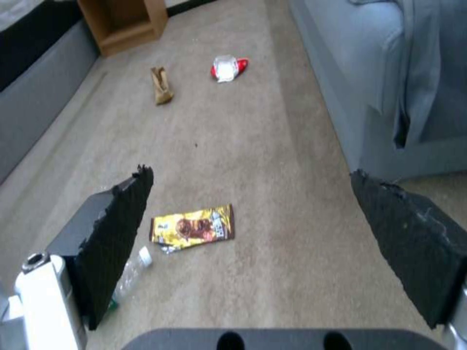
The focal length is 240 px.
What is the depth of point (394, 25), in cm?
30.2
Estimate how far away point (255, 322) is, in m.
0.431
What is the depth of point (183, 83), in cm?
106.2
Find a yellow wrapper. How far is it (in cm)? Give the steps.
Pixel: (191, 228)
Edges: (149, 236), (233, 222)
Apparent size = √((233 - 149)² + (236 - 222)²) = 85 px
Real size ≈ 21.0 cm
Depth = focal length × real size / apparent size = 240 × 21.0 / 85 = 59.3 cm
